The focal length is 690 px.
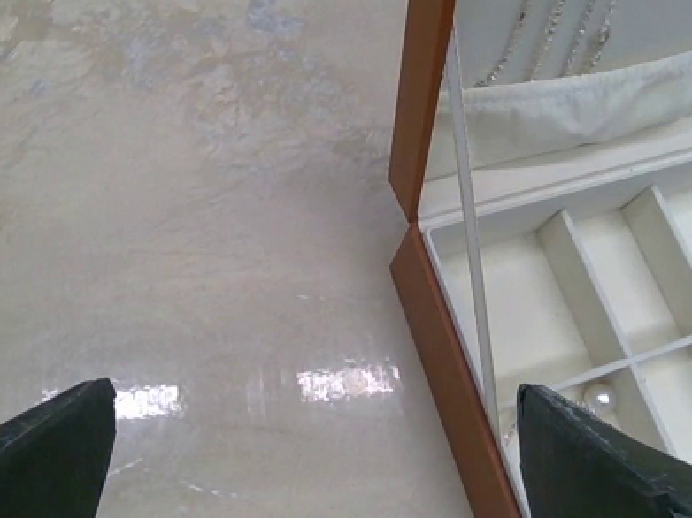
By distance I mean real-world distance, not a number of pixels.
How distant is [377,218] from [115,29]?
183 millimetres

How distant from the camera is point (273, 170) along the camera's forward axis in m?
0.374

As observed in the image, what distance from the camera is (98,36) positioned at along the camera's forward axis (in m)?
0.389

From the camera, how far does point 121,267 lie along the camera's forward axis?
1.142 ft

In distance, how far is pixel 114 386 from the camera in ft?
1.081

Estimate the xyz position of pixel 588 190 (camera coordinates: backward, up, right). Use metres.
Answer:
(-0.325, 0.032, 0.114)

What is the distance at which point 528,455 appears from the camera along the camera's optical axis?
13.6 centimetres

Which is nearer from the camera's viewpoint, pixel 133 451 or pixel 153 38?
pixel 133 451

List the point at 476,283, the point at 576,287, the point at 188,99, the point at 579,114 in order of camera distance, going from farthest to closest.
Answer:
the point at 188,99 > the point at 576,287 > the point at 579,114 > the point at 476,283

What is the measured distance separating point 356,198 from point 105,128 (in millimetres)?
140

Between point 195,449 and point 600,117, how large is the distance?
0.239m

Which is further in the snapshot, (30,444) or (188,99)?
(188,99)

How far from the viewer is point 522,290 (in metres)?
0.359

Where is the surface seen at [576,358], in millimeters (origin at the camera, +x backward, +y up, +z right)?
(-350, -51, 118)

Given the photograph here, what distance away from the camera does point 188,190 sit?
36.5 cm

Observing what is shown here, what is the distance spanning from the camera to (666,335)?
366mm

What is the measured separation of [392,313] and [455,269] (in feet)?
0.141

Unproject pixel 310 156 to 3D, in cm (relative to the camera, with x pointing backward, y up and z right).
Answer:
(-37.9, 5.6, -1.9)

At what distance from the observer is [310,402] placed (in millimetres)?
337

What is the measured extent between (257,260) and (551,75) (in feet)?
0.549

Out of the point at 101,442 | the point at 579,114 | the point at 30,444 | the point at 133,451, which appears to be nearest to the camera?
the point at 30,444

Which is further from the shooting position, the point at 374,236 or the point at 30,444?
the point at 374,236

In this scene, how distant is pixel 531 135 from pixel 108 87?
8.98 inches
